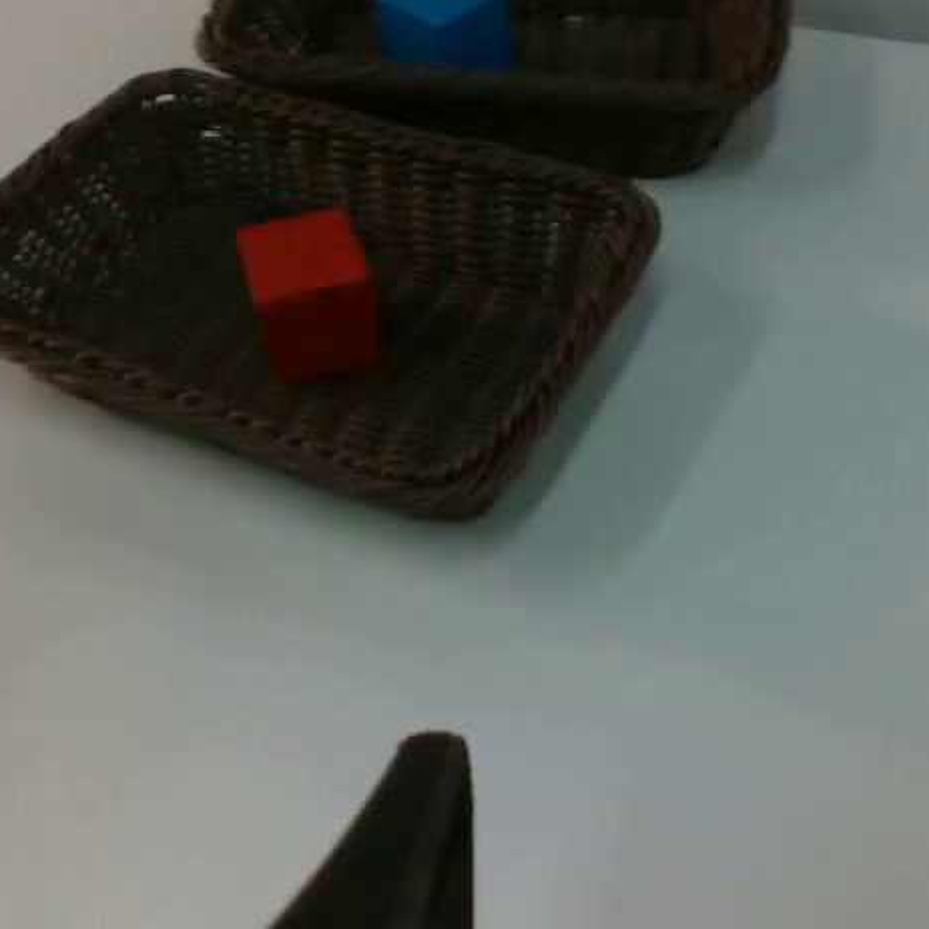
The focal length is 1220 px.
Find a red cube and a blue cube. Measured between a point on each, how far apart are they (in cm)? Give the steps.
Red cube: pixel (310, 275), depth ≈ 50.6 cm
Blue cube: pixel (448, 15), depth ≈ 62.1 cm
Gap across the image ≈ 15.9 cm
Depth gap = 62.1 − 50.6 = 11.5 cm
Straight-line distance = √(gap across the image² + depth gap²) = √(15.9² + 11.5²) = 19.6 cm
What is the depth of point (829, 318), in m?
0.564
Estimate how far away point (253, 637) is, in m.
0.469
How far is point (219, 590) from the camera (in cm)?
48.4
